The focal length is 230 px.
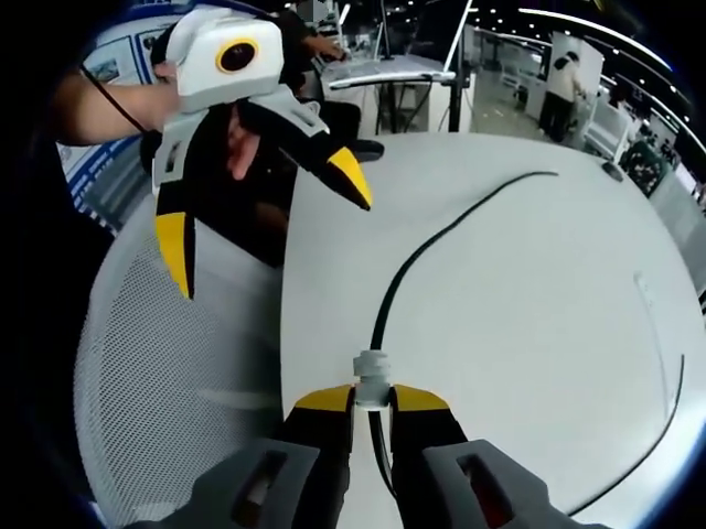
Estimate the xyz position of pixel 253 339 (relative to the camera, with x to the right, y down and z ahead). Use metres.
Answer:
(-0.131, 0.079, 0.249)

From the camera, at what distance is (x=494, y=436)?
14.9 cm

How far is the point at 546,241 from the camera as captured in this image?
0.848 feet

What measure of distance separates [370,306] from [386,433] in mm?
126

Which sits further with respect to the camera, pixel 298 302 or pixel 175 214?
pixel 298 302

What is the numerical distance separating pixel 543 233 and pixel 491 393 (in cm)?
24.6

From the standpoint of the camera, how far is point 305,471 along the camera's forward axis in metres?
0.043

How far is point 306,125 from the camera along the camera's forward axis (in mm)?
143

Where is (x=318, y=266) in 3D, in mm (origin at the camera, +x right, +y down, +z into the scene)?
(-53, -9, 273)

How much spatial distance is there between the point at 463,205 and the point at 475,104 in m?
3.750

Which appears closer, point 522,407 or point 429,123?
point 522,407

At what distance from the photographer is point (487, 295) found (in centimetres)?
22.8

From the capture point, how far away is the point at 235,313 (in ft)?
0.818

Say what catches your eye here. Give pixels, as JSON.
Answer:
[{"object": "white cable gland", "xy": [372, 374]}]

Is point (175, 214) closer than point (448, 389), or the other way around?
point (175, 214)

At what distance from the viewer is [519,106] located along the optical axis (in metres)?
2.681

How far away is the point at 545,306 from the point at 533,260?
0.066 m

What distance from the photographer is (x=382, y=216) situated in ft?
1.008
